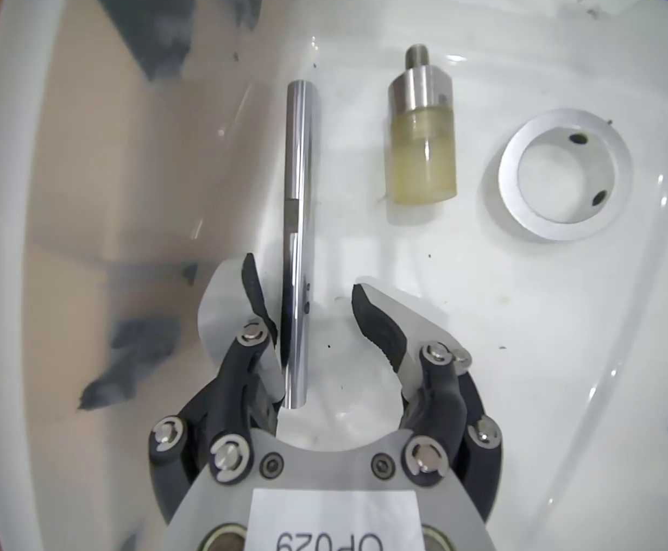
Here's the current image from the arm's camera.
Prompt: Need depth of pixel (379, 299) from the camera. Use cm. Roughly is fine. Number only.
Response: 11

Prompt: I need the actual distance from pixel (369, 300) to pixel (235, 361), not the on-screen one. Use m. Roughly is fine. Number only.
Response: 0.06

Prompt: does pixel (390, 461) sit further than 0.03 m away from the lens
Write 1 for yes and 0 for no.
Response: 1

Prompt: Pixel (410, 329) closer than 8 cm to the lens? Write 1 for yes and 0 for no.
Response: 0

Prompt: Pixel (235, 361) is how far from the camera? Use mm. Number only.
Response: 82

